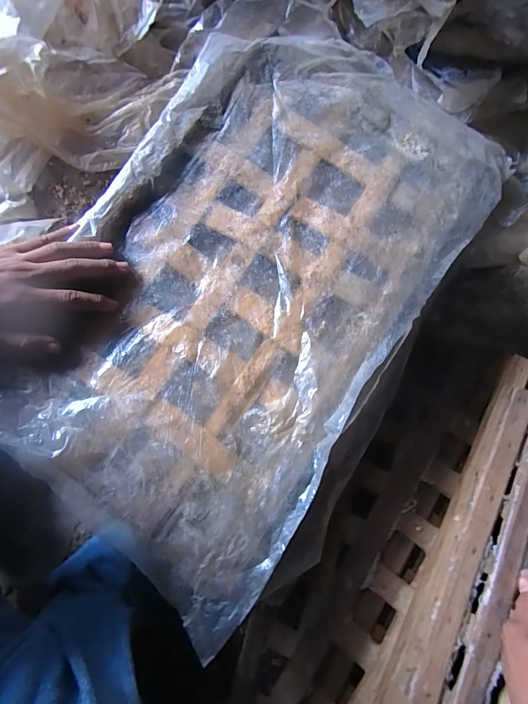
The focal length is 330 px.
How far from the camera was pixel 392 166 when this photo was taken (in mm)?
390

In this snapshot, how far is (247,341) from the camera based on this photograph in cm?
34.7

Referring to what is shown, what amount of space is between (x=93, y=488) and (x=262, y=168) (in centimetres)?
38.6

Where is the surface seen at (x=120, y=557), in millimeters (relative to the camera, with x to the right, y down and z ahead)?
(-196, 268, 433)

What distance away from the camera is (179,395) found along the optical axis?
1.074 feet

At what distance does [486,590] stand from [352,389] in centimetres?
25.6

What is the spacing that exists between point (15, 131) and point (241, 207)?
1.581 feet

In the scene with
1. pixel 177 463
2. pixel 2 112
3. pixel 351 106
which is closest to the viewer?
pixel 177 463

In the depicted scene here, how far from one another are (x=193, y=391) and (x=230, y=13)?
0.442 m

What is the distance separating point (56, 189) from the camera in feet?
1.823

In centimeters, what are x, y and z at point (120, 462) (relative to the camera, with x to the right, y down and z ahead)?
(-14.5, 10.6, 31.5)

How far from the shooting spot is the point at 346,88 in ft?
1.278

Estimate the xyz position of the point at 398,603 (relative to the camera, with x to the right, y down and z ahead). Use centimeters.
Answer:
(14.6, 28.5, 41.8)

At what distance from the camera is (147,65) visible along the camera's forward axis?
22.66 inches

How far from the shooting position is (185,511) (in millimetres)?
317

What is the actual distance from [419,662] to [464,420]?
268mm

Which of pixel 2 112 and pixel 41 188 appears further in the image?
pixel 41 188

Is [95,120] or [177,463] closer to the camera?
[177,463]

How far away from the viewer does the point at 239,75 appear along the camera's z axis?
1.204ft

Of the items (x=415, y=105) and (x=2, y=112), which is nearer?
(x=415, y=105)

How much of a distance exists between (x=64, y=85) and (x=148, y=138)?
15.45 inches

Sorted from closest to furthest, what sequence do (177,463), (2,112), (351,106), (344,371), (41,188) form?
1. (177,463)
2. (344,371)
3. (351,106)
4. (2,112)
5. (41,188)

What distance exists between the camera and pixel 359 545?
0.444 m
